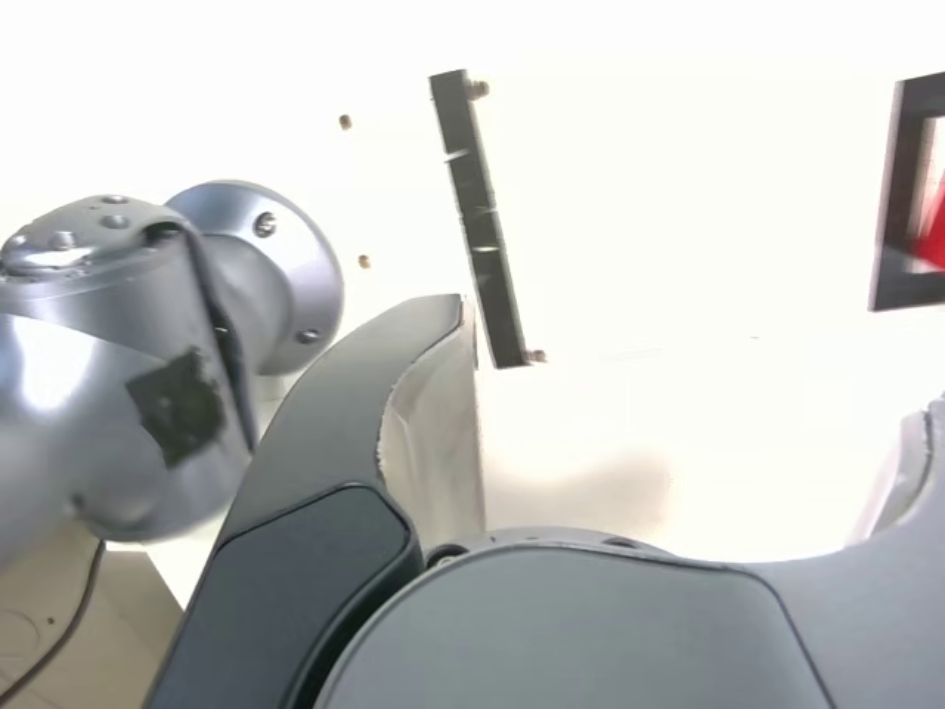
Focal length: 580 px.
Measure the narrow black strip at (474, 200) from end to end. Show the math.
True span ≈ 14.9 cm
Opposite edges: (446, 72), (512, 365)
Apparent span = √((512 - 446)² + (365 - 72)²) = 300 px
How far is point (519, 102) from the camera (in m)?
0.253
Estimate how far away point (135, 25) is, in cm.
25.1
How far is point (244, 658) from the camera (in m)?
0.058
